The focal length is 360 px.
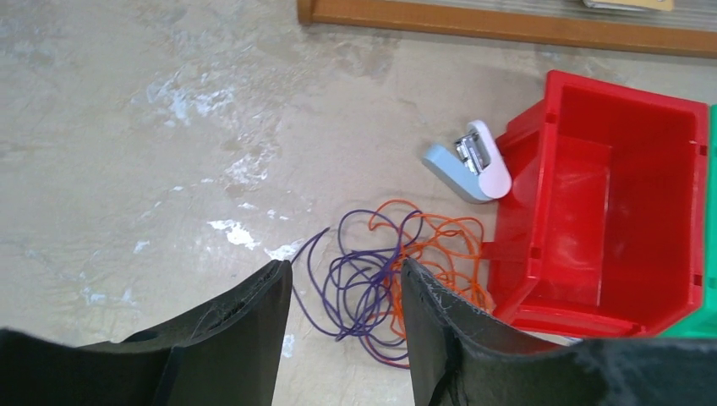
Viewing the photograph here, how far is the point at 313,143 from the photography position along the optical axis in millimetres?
299

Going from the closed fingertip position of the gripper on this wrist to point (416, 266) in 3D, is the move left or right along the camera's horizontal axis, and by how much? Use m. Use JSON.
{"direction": "right", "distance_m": 0.027}

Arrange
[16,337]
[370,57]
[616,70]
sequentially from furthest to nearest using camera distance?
[616,70] → [370,57] → [16,337]

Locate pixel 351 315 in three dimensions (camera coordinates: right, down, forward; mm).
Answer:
(-10, 86, 286)

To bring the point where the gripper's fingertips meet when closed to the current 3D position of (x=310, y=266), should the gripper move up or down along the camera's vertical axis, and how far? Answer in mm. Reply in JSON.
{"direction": "down", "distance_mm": 23}

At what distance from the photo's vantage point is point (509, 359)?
0.140ft

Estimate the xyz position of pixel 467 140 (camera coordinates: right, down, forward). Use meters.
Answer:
(0.082, -0.052, 0.290)

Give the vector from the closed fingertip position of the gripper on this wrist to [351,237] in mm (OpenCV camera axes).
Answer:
(-2, 0, 145)

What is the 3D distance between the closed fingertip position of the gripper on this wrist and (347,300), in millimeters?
148

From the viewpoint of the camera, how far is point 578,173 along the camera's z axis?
1.041 feet

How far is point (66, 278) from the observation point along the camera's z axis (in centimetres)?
26.8

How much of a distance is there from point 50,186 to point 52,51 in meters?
0.109

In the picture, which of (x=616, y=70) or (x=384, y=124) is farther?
(x=616, y=70)

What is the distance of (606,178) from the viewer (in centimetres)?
31.9

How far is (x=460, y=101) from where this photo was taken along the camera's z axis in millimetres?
316

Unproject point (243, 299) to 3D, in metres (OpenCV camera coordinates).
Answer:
(-0.032, 0.025, 0.097)

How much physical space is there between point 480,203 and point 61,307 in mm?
331

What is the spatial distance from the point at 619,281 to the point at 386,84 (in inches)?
9.81

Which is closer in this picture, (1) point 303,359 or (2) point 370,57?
(1) point 303,359

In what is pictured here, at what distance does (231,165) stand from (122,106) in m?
0.098

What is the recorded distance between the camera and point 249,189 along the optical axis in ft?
0.949

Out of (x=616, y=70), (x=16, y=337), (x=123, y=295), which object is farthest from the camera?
(x=616, y=70)

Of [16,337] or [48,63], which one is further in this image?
[48,63]

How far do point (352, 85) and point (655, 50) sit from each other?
10.67 inches

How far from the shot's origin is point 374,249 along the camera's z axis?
0.964ft

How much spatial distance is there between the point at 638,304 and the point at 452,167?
0.562 ft

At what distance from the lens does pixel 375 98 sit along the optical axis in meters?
0.308
